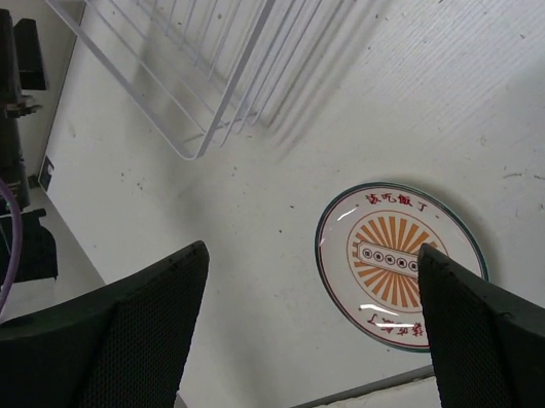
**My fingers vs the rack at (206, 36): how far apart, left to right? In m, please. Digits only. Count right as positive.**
-0.149

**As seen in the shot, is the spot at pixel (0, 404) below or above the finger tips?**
below

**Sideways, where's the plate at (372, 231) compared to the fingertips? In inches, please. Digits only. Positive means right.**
+2.2

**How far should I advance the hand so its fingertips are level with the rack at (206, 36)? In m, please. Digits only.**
0.397

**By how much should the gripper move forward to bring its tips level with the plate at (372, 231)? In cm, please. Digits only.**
18.4

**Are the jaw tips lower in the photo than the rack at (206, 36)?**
yes

